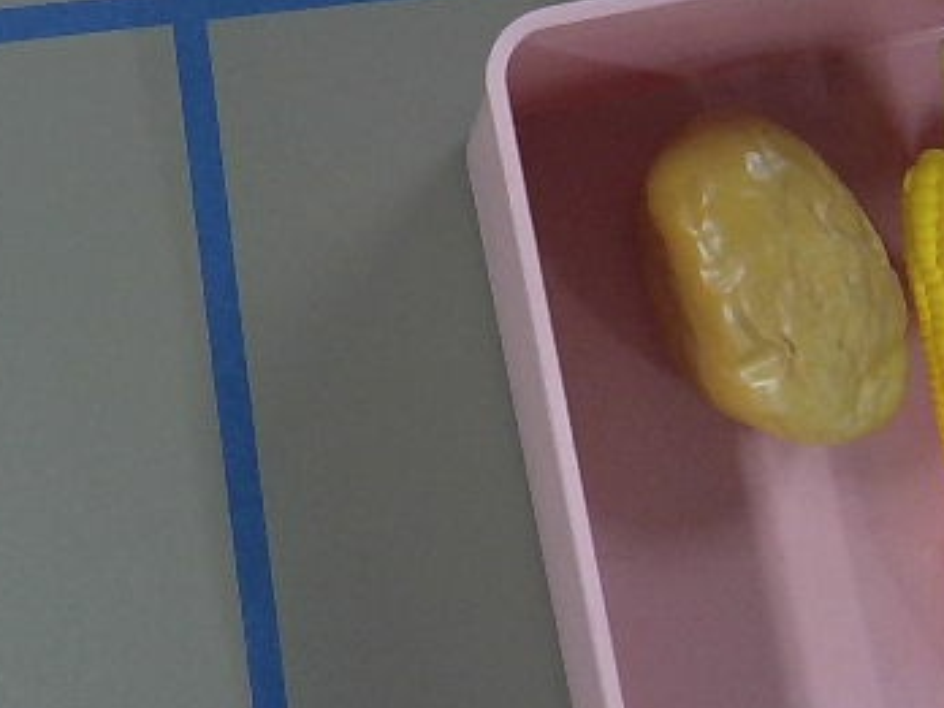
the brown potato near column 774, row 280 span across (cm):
5.9
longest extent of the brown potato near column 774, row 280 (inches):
3.6
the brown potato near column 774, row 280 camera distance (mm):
324
